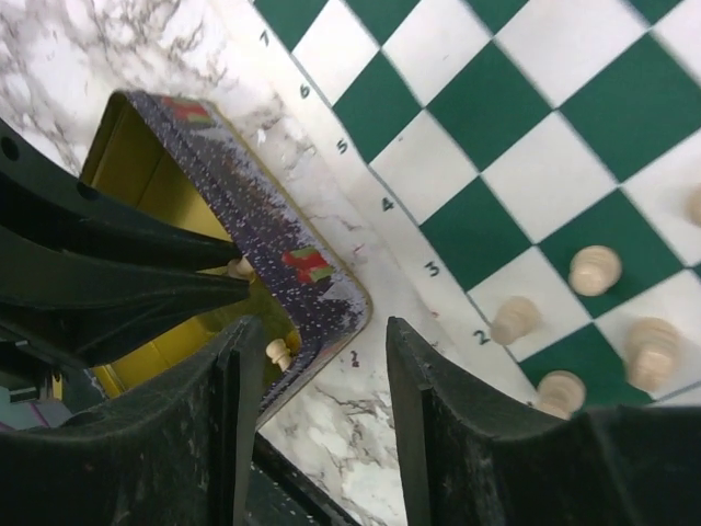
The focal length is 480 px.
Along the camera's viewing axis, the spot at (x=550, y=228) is 7 inches out.
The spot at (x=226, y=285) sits 8 inches from the camera.
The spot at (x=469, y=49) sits 8 inches from the camera.
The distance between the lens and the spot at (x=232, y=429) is 4 inches.
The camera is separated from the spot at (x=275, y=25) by 10 inches.
